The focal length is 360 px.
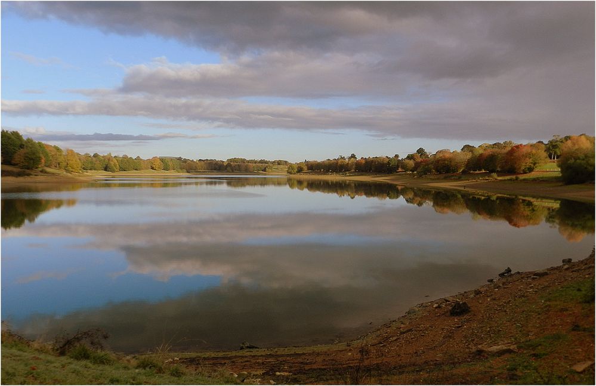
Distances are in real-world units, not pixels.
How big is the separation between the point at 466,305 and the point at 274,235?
46.4 feet

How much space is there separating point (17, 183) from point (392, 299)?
83.0 metres

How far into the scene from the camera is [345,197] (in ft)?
182

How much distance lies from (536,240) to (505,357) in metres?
18.5

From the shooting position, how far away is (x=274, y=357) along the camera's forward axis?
8305 mm

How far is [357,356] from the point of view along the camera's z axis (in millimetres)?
8211

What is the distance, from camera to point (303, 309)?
1121 centimetres

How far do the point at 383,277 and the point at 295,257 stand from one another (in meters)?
4.68

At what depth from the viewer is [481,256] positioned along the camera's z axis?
18.1 m

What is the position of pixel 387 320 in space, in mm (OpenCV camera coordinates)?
(2705, 3841, 10836)

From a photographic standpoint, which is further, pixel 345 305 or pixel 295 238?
pixel 295 238

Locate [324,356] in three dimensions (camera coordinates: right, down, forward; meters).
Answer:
(0.63, 3.81, 8.35)

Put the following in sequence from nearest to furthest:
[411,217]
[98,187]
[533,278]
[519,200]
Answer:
1. [533,278]
2. [411,217]
3. [519,200]
4. [98,187]

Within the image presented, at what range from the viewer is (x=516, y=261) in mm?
17125

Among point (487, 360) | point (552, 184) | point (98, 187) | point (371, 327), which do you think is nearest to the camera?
point (487, 360)

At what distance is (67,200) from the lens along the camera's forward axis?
141 feet

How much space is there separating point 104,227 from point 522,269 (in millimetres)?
25467

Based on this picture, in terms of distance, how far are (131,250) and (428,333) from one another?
1522 cm

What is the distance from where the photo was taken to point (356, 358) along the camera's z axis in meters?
8.09

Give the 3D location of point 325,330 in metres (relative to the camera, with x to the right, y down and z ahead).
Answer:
(0.77, 3.84, 10.03)

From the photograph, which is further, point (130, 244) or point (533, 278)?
point (130, 244)

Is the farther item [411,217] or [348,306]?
[411,217]

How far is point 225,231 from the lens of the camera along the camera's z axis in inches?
943
